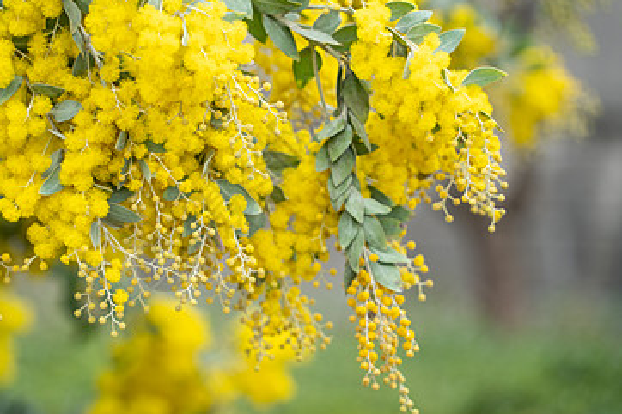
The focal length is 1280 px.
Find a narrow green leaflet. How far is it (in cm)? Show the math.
Position in the image: (313, 33)
Opposite edges: (287, 23), (339, 43)
Size in the image = √((339 − 287)² + (43 − 23)²) = 56 px
Physical size ≈ 2.9 cm
Distance from the camera = focal length × physical size / size in the image = 1280 × 2.9 / 56 = 66.3 cm
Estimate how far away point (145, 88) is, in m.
0.634
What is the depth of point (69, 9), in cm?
65.2
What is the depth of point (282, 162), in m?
0.705
